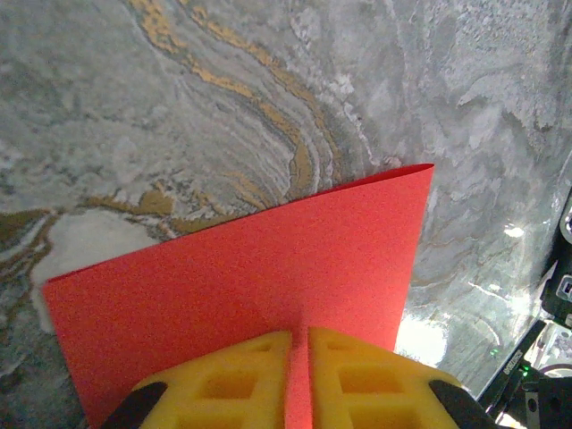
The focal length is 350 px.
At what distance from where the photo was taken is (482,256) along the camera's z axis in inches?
7.33

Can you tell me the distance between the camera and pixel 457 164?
0.12 meters

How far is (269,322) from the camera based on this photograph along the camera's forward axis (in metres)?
0.08

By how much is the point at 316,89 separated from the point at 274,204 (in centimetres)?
2.5

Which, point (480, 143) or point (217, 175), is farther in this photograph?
point (480, 143)

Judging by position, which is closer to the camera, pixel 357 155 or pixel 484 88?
pixel 357 155

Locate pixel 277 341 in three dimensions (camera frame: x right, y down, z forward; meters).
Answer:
(-0.003, 0.029, 0.080)

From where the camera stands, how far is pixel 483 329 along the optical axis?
0.820ft

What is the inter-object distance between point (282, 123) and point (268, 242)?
2.5 cm

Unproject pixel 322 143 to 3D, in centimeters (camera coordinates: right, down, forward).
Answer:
(0.7, -1.6, 7.6)

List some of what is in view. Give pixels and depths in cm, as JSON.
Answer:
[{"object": "marbled worktop", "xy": [180, 107], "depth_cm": 5.3}]

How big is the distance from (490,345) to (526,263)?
0.07 meters

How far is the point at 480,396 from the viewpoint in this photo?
13.93 inches

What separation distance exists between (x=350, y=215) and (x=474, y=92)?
0.217ft

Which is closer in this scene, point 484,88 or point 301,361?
point 301,361

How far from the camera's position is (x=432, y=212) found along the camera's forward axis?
12.5 centimetres

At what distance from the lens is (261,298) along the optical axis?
79 mm

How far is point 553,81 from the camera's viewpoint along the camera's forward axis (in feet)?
0.54
